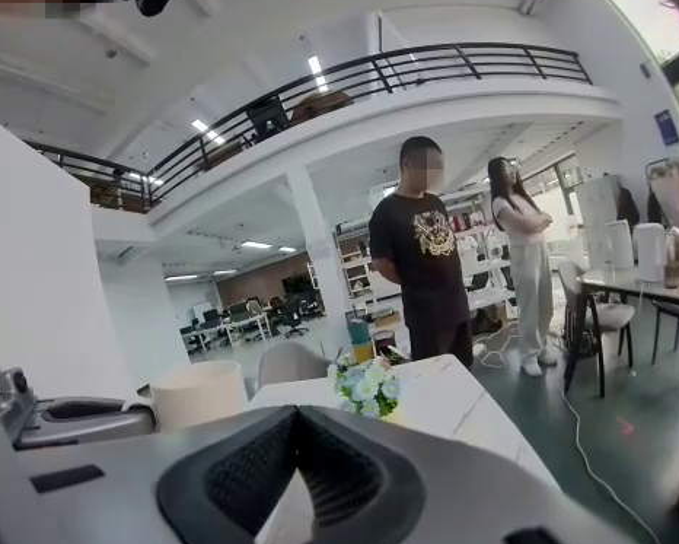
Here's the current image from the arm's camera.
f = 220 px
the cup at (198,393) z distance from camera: 12.5 cm
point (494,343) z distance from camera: 207.6 cm
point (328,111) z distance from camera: 279.7 cm
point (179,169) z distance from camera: 300.6 cm
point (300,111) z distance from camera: 280.1 cm
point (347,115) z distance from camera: 229.8 cm
